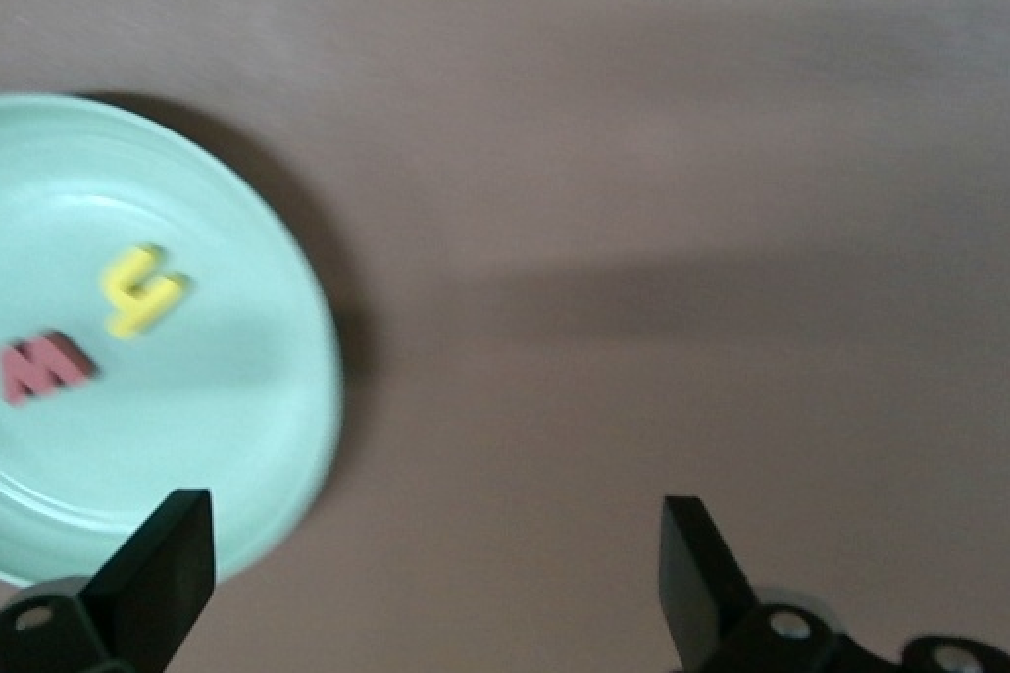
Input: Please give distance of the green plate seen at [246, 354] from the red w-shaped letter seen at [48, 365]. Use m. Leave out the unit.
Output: 0.078
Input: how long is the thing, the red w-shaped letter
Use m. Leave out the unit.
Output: 0.034
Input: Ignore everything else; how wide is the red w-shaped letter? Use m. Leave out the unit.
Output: 0.023
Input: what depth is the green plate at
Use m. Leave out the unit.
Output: 0.295
